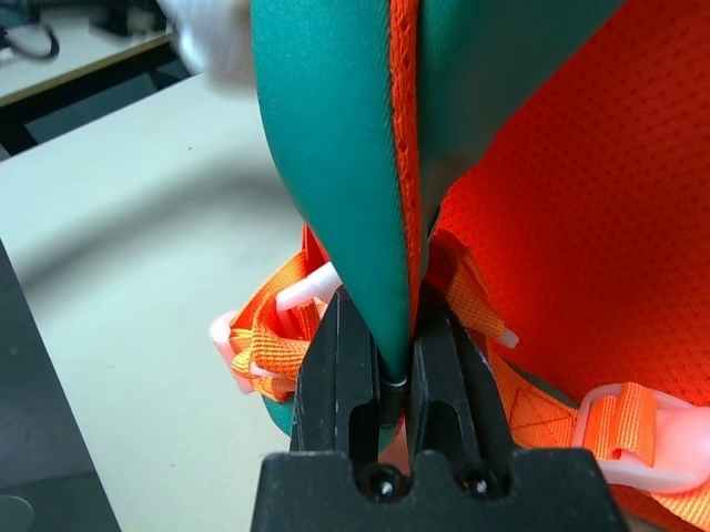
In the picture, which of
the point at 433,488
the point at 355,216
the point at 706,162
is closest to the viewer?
the point at 433,488

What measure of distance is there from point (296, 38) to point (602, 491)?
0.271ft

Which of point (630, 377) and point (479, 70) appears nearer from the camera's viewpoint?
point (479, 70)

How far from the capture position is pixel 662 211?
13.4 centimetres

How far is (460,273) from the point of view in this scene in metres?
0.124

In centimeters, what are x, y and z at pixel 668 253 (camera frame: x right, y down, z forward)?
(10.2, -0.4, 13.8)

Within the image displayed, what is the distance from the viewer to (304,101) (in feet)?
0.249

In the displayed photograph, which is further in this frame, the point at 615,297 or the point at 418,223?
the point at 615,297

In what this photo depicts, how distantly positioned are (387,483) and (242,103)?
61.8 cm

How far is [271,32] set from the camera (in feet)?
0.242

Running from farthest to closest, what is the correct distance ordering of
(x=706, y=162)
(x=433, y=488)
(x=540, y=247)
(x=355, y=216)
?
(x=540, y=247) → (x=706, y=162) → (x=355, y=216) → (x=433, y=488)

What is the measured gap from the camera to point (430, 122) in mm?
77

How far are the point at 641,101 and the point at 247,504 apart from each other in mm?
211

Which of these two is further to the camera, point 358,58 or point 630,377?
point 630,377

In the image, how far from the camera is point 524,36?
71 millimetres

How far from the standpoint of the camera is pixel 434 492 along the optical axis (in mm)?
60

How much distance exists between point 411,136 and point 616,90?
3.78 inches

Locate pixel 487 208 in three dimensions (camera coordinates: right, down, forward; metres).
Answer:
(0.059, -0.024, 0.185)

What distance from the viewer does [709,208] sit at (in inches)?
4.88

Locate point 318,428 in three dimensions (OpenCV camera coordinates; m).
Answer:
(-0.005, 0.029, 0.077)

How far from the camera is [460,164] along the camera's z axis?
8.7cm
